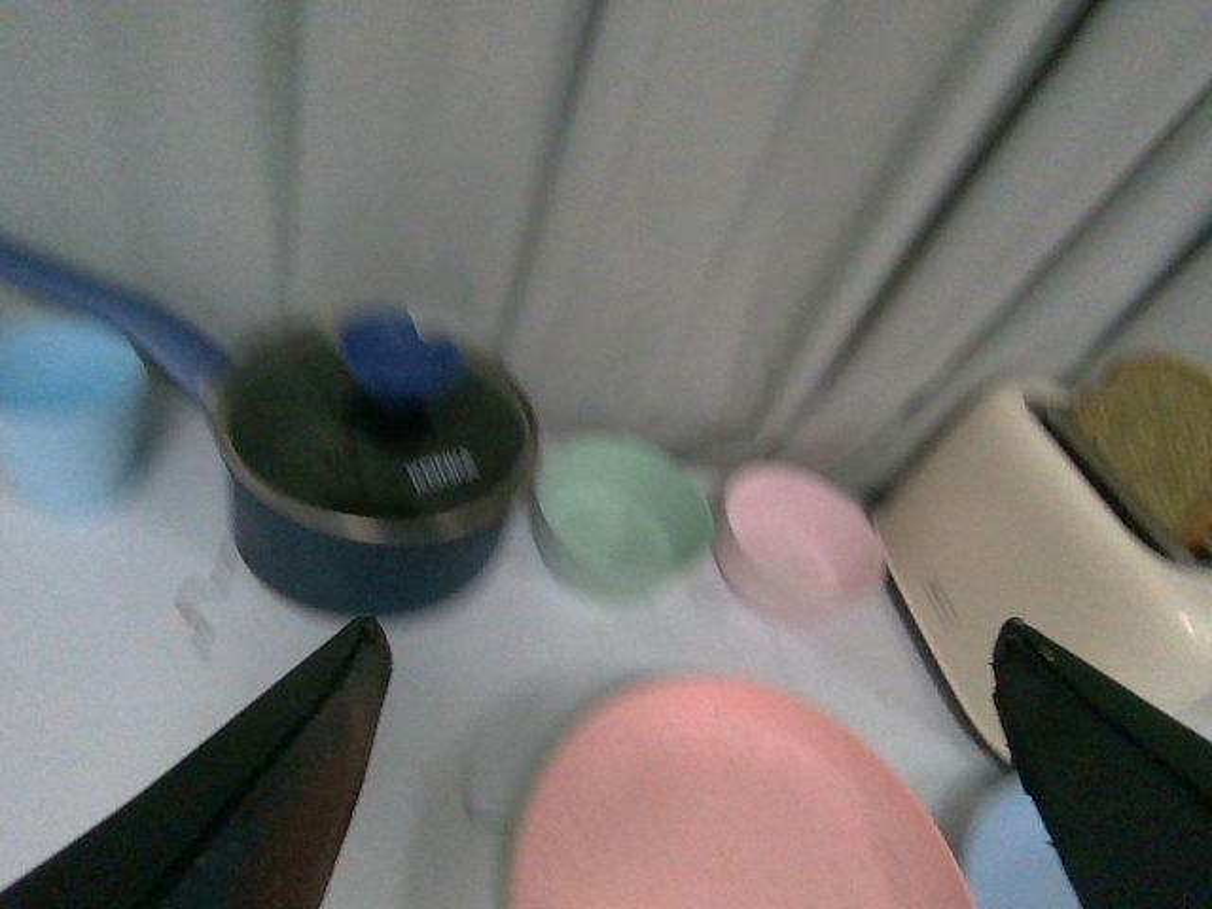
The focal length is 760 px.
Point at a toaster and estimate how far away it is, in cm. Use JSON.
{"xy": [998, 529], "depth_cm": 48.0}
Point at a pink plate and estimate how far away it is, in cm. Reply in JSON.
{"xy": [705, 794], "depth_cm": 39.5}
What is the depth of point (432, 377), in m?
0.374
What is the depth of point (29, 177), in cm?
37.6
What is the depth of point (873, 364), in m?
0.505
